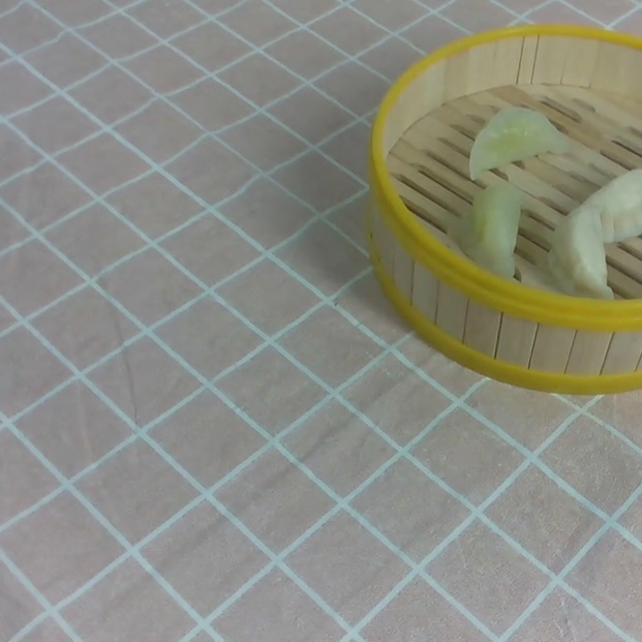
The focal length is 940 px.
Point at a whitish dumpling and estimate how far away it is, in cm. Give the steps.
Location: (518, 135)
Edges: (504, 110), (519, 159)
Span in the image = √((519 − 504)² + (159 − 110)²) = 51 px
Actual span ≈ 2.8 cm
Distance = focal length × actual span / span in the image = 940 × 2.8 / 51 = 51.6 cm
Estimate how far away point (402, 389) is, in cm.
46.9
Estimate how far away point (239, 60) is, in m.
0.616
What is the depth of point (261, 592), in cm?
40.4
